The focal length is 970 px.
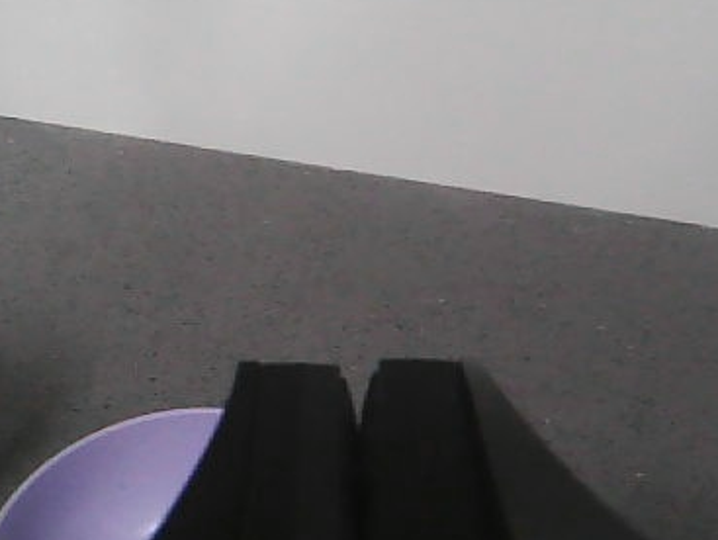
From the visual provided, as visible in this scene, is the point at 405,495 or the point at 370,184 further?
the point at 370,184

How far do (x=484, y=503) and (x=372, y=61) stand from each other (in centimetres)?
58.0

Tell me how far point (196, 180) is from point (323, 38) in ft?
0.43

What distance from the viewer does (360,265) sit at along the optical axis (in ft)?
1.94

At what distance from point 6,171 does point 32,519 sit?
362 millimetres

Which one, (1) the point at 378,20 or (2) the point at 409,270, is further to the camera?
(1) the point at 378,20

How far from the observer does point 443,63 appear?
2.096 ft

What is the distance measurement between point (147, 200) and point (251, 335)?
6.28 inches

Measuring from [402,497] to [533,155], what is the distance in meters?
0.59

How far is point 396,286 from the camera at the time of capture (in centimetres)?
57.6

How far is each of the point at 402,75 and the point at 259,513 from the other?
584 mm

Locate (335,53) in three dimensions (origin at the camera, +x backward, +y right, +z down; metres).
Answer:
(-0.650, -0.016, -0.147)

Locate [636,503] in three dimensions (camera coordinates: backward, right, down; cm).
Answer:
(-44.8, 12.4, 10.3)

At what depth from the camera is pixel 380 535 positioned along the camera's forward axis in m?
0.09

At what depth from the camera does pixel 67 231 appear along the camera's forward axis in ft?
1.97

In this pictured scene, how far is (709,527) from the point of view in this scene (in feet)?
1.44

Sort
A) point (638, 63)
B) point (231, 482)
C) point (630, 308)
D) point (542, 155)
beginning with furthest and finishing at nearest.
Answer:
point (542, 155) > point (638, 63) > point (630, 308) > point (231, 482)

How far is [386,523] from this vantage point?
3.48 inches

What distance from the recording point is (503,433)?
0.10 meters

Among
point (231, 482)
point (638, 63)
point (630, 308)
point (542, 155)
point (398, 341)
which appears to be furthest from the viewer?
point (542, 155)

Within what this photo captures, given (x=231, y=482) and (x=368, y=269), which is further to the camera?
(x=368, y=269)

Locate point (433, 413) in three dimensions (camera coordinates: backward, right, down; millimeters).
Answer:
(-105, 8, 15)

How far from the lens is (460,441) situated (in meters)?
0.10
